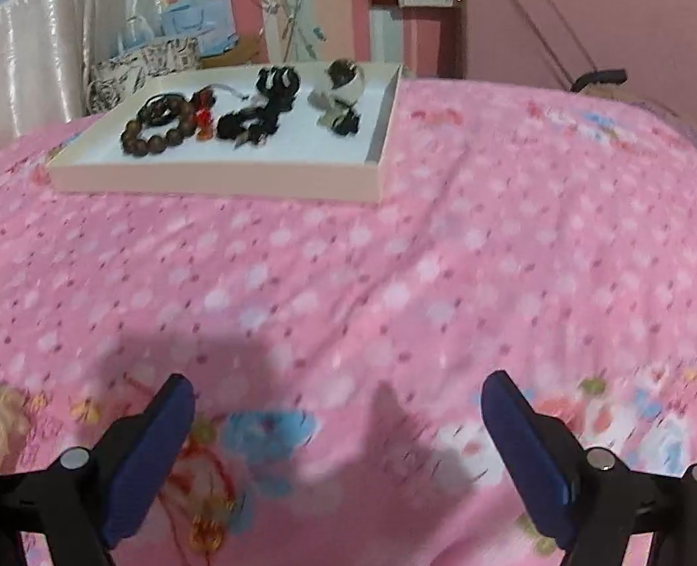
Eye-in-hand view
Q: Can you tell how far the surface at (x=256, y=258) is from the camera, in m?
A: Around 0.253 m.
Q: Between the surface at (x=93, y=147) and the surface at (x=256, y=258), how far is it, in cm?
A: Around 28.7 cm.
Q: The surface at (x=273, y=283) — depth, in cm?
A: Around 23.7 cm.
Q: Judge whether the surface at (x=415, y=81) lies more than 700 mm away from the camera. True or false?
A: False.
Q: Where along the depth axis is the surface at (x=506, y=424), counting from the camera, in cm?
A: Around 9.5 cm.
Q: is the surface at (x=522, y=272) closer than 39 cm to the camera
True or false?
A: True.
